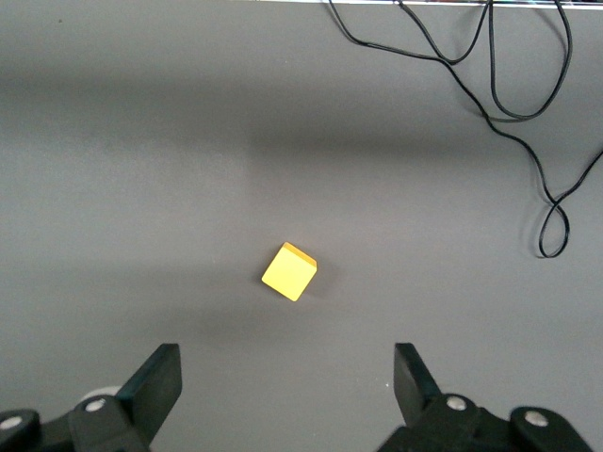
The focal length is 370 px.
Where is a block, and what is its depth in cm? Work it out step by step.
Position in the image: (288, 270)
Edge pixels: (272, 260), (308, 284)
Size in the image = √((308 - 272)² + (284 - 260)²) = 43 px
True size ≈ 5.2 cm
Distance = focal length · true size / size in the image = 370 · 5.2 / 43 = 44.7 cm
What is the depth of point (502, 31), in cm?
46.1
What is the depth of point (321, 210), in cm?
48.4
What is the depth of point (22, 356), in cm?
50.9
